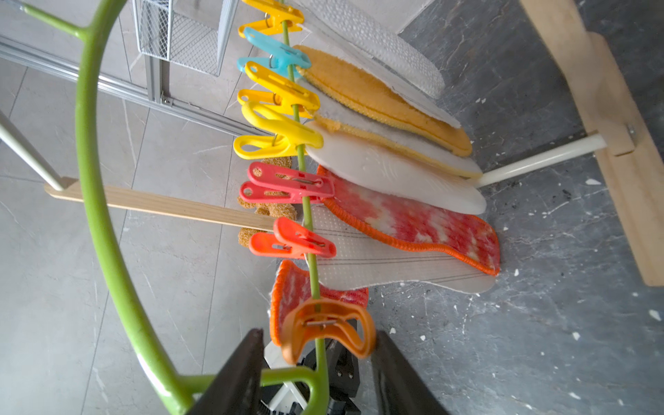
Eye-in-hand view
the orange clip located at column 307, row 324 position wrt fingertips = 0.5 cm to the left, then 0.7 cm up, then 0.1 cm forward.
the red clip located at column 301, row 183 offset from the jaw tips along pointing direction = 6.6 cm.
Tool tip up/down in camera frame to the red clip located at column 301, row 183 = Up.
